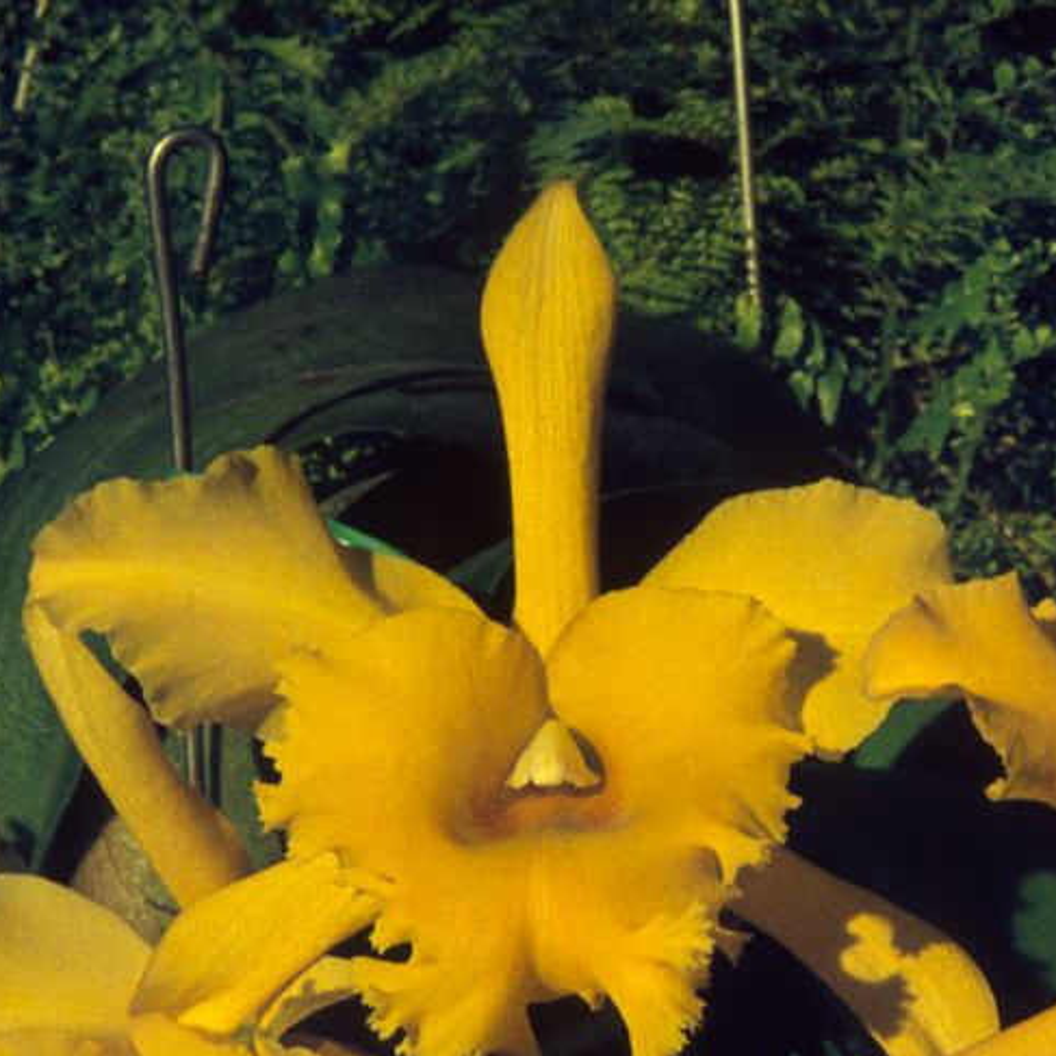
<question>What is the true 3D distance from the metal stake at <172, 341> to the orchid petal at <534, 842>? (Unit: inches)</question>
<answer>~3.9 in</answer>
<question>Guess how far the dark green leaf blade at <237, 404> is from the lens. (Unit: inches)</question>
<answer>~20.4 in</answer>
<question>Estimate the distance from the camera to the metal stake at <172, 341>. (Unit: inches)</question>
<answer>~18.8 in</answer>
